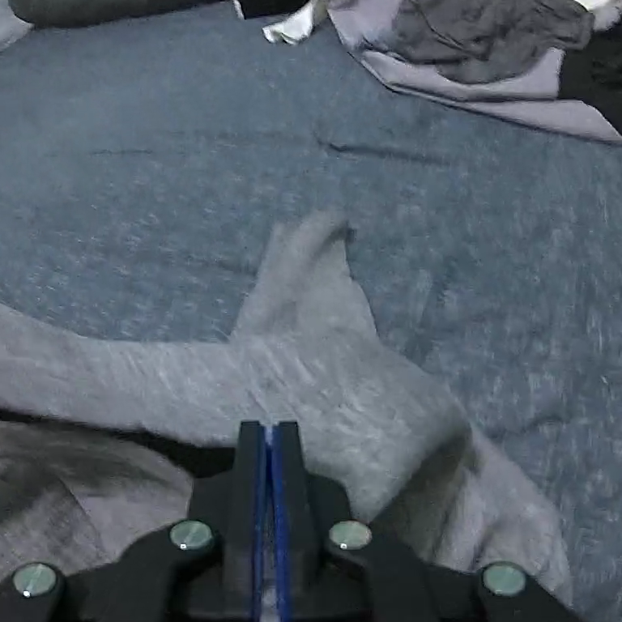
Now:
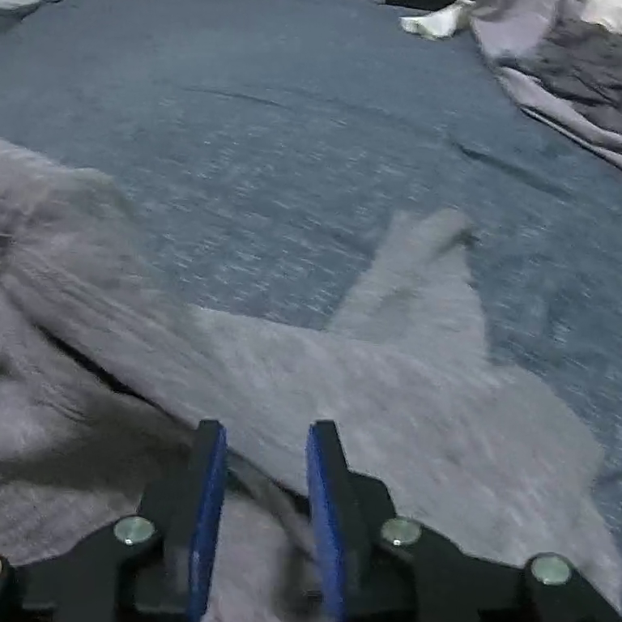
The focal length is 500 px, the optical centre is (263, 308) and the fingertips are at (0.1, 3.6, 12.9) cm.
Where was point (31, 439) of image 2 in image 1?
out of view
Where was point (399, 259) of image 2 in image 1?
[280, 272]
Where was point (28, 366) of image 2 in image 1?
out of view
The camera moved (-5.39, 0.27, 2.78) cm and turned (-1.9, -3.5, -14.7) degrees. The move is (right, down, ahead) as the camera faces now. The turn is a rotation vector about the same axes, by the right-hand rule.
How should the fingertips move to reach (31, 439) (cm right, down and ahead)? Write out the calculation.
In image 1: out of view, so can't triangulate
Depth by eye ≈ 17.1 cm
Right of the camera ≈ -8.9 cm
Down from the camera ≈ 5.0 cm
Offset = (right, down, depth) - fingertips = (-8.9, 5.0, 17.1) - (0.1, 3.6, 12.9) = (-9.0, 1.4, 4.2) cm
Between the fingers? no
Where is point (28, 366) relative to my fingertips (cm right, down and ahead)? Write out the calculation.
In image 1: out of view, so can't triangulate
Depth by eye ≈ 16.5 cm
Right of the camera ≈ -8.5 cm
Down from the camera ≈ 2.1 cm
Offset = (right, down, depth) - fingertips = (-8.5, 2.1, 16.5) - (0.1, 3.6, 12.9) = (-8.6, -1.5, 3.6) cm
Between the fingers? no
